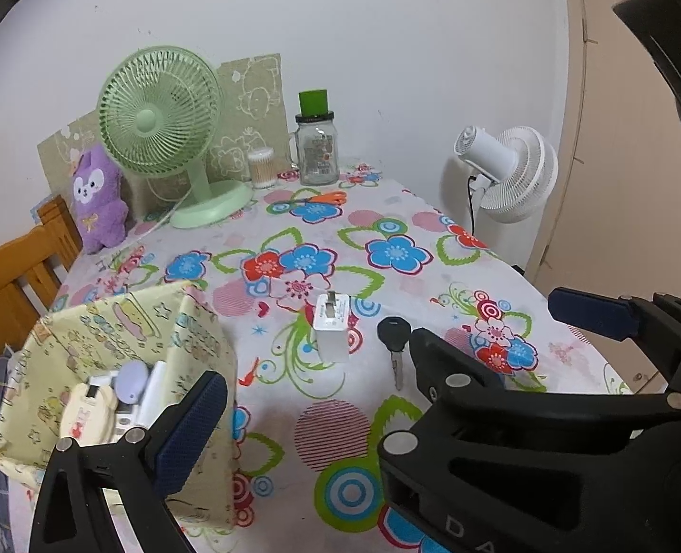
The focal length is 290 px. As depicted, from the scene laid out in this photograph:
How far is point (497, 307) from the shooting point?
279 mm

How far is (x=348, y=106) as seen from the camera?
611 mm

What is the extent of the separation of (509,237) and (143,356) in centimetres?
130.8

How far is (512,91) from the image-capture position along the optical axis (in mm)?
692

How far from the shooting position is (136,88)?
0.272 m

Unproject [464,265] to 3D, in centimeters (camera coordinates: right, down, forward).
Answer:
(15.2, -1.5, 33.7)

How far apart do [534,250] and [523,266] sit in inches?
6.13

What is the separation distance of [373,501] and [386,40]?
2.657ft

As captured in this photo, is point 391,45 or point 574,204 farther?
point 574,204

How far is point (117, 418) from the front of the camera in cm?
17.1

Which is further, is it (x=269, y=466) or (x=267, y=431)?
(x=267, y=431)

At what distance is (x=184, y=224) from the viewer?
0.473m

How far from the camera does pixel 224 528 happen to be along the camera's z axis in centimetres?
12.2

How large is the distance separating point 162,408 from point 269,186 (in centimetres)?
53.1

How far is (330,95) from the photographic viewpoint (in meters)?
0.579

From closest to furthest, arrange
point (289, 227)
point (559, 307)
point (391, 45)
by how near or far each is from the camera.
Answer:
point (559, 307)
point (289, 227)
point (391, 45)

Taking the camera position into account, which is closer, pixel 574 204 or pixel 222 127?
pixel 222 127

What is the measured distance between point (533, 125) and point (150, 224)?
121.3 cm

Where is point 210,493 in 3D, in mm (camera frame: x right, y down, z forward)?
(-73, 119, 117)

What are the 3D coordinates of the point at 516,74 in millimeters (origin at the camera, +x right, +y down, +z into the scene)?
(566, -670, 655)

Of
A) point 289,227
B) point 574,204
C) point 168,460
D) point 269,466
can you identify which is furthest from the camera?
point 574,204

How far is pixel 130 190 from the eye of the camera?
0.518m

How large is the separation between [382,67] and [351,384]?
0.688 metres
